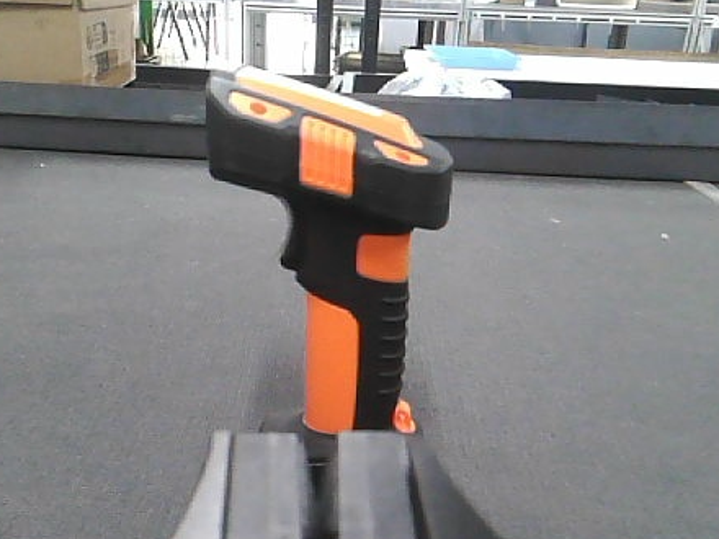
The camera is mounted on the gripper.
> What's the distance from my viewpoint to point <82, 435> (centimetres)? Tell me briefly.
The estimated depth of point <82, 435> from the camera is 40.5 centimetres.
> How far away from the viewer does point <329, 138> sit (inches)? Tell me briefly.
From the lens, point <329, 138> is about 11.8 inches away.
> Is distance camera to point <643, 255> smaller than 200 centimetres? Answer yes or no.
yes
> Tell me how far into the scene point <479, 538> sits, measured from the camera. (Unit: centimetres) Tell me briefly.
The distance between the lens and point <479, 538> is 9.0 centimetres.
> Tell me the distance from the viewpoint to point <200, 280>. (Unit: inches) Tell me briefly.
The depth of point <200, 280> is 23.9 inches.
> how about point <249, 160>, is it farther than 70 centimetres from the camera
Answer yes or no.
no
